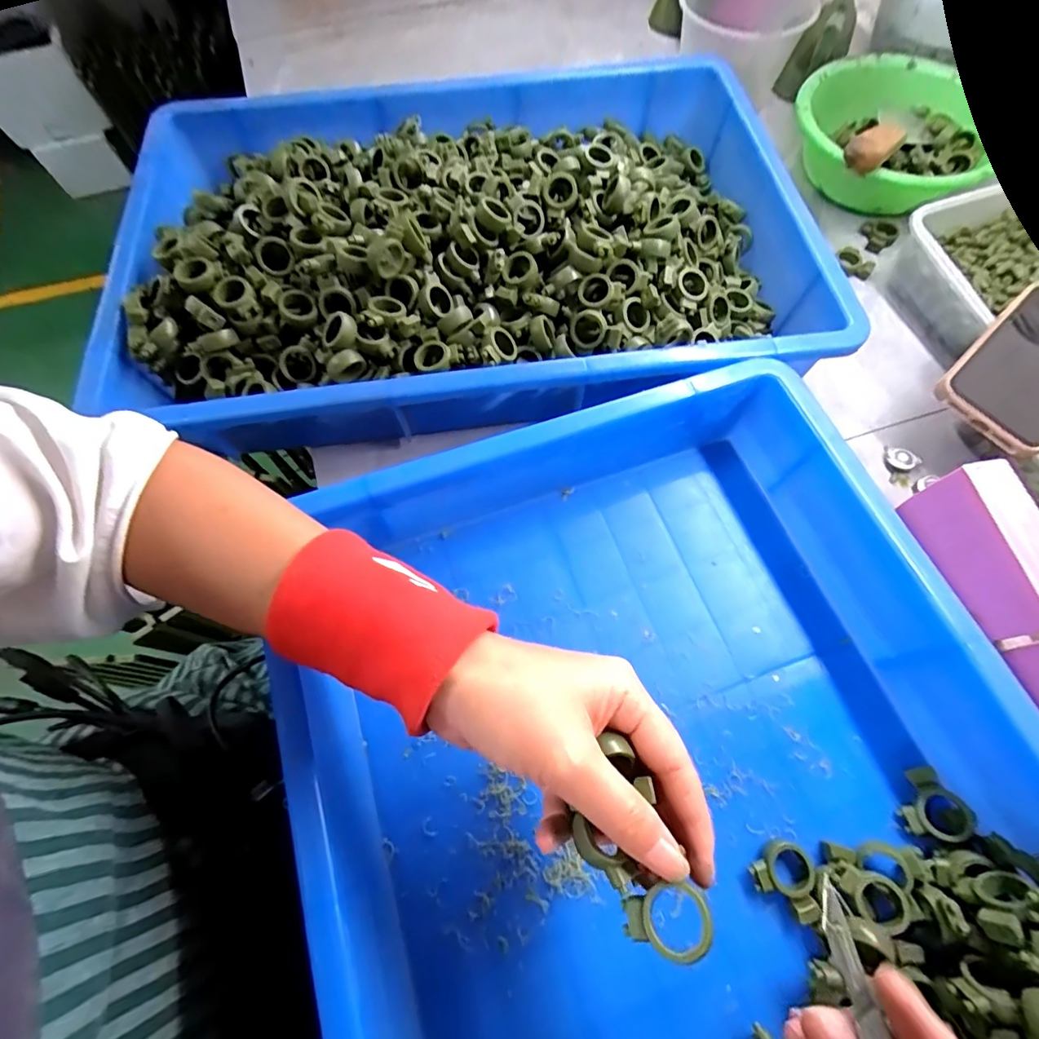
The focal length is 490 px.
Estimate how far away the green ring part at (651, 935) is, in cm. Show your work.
Edge pixels: (626, 923), (713, 923)
Real size ~ 3.5 cm
Apparent size = 713 - 626 = 87 px
Depth = focal length * real size / apparent size = 490 * 3.5 / 87 = 19.7 cm
